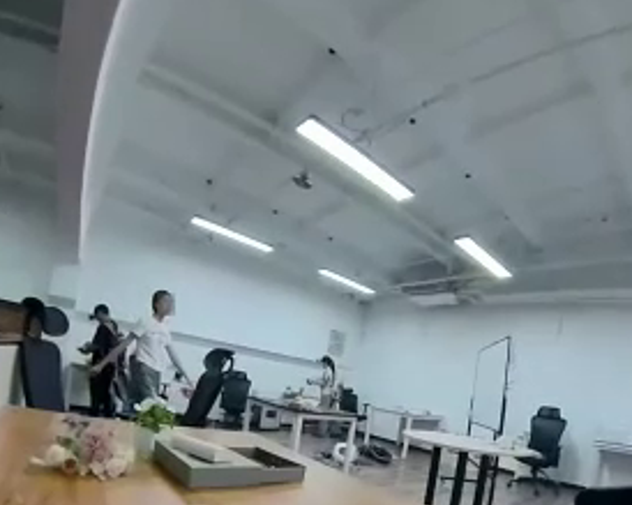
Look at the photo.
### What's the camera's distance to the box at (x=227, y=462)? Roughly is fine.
about 70 centimeters

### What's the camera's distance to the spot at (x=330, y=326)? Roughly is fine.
about 695 centimeters

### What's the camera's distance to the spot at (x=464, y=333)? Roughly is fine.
about 556 centimeters

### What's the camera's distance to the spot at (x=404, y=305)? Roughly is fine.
about 666 centimeters

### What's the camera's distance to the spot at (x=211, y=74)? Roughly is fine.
about 334 centimeters

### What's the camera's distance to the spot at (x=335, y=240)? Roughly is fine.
about 611 centimeters

